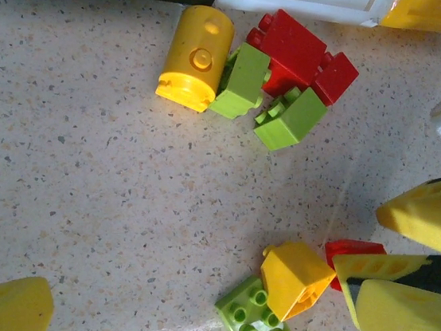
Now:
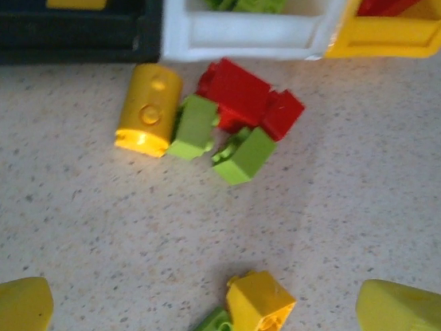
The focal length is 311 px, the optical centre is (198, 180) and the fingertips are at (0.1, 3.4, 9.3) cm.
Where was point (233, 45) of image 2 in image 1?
out of view
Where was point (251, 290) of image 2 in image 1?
[291, 258]
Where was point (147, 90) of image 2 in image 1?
[200, 33]
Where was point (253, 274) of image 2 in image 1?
[290, 245]
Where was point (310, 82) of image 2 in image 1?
[358, 54]
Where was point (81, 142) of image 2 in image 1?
[120, 86]
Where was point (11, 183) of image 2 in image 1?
[43, 120]
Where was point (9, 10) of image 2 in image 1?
out of view
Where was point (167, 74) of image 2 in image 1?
[221, 19]
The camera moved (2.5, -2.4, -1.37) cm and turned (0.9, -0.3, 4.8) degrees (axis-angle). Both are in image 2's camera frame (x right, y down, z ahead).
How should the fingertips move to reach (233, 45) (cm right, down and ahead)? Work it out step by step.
Match in image 1: out of view, so can't triangulate
Depth ≈ 19.6 cm
Right of the camera = (x - centre x) × depth / focal length = (233 - 198) × 19.6 / 311 = 2.2 cm
Down from the camera = (y - centre y) × depth / focal length = (45 - 180) × 19.6 / 311 = -8.5 cm
Offset = (right, down, depth) - fingertips = (2.2, -8.5, 19.6) - (0.1, 3.4, 9.3) = (2.1, -11.9, 10.3) cm
Between the fingers? no
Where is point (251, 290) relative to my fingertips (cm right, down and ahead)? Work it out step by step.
Match in image 1: (291, 258)
Lens distortion: small
Without the rotation = (291, 258) rotated by (-0.9, 0.3, -4.8) degrees = (300, 255)
Shift in x = 300 - 251 = 49 px
Pixels from centre = 300 - 198 = 102 px
Depth = (focal length × move right - pixels from centre × move ahead) / shift = (311 × 2.5 - 102 × (-1.37)) / 49 = (777.5 - (-139.74)) / 49 = 917.24 / 49 = 18.7 cm
Right of the camera = (x - centre x) × depth / focal length = (251 - 198) × 18.7 / 311 = 3.2 cm
Down from the camera = (y - centre y) × depth / focal length = (290 - 180) × 18.7 / 311 = 6.6 cm
Offset = (right, down, depth) - fingertips = (3.2, 6.6, 18.7) - (0.1, 3.4, 9.3) = (3.1, 3.2, 9.4) cm
Between the fingers? no
